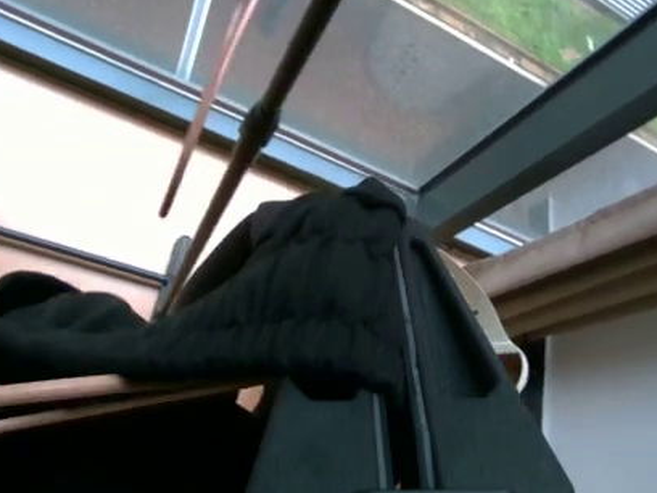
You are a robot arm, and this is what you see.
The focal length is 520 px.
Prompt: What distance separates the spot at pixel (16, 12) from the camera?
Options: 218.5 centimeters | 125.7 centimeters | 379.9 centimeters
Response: 125.7 centimeters

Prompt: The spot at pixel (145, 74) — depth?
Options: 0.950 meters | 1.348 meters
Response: 1.348 meters

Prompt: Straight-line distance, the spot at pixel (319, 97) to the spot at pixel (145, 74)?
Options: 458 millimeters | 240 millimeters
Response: 458 millimeters

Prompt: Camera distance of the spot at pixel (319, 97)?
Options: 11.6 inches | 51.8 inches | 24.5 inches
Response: 51.8 inches

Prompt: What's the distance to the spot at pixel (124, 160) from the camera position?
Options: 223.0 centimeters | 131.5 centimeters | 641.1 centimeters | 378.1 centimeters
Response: 131.5 centimeters

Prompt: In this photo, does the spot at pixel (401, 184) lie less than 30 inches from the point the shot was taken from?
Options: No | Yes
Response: No

